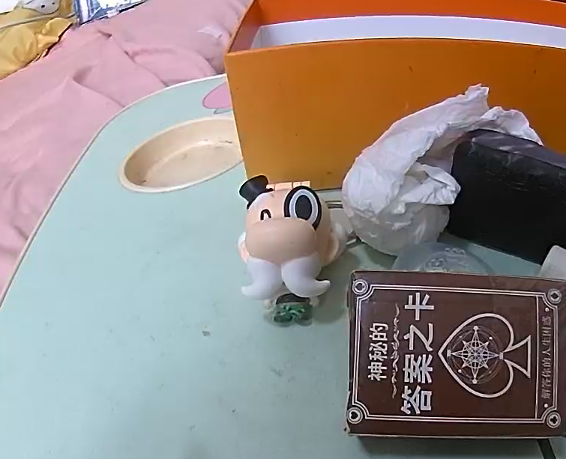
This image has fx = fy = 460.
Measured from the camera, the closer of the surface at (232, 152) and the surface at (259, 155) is the surface at (259, 155).
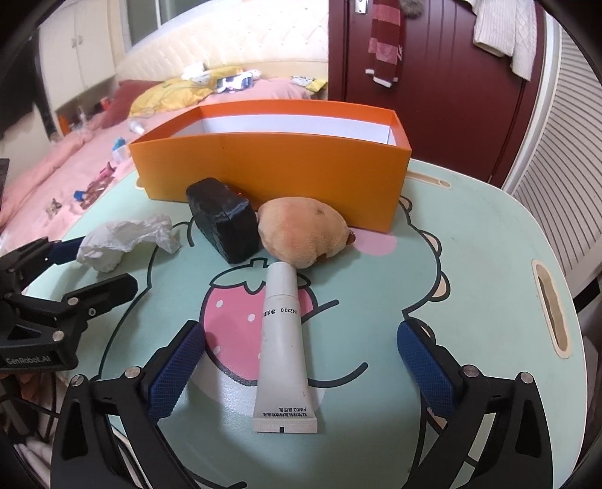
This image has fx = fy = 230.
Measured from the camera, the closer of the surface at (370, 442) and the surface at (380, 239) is the surface at (370, 442).
